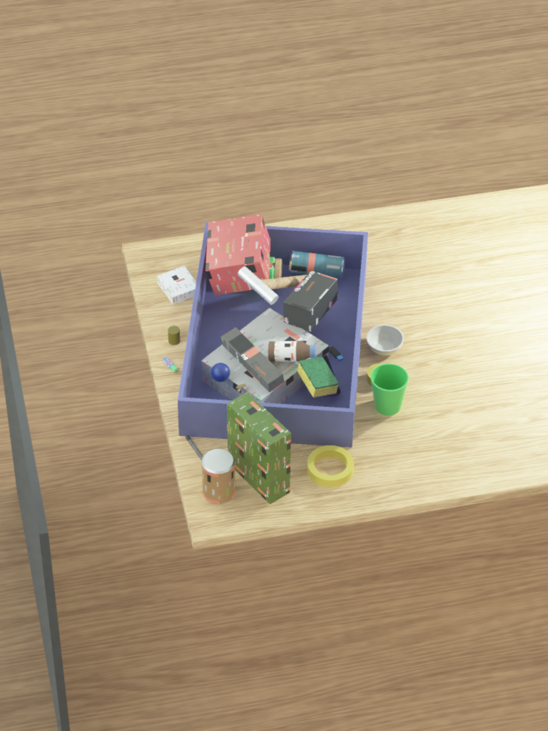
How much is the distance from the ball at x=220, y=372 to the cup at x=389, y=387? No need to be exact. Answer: 40 centimeters
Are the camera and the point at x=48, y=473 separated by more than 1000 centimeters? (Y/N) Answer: N
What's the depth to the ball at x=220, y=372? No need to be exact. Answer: 491 centimeters
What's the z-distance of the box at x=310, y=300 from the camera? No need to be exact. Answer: 503 centimeters
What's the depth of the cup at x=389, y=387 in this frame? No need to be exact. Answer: 499 centimeters
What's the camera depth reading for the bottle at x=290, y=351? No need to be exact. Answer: 495 centimeters
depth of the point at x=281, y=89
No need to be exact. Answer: 717 centimeters
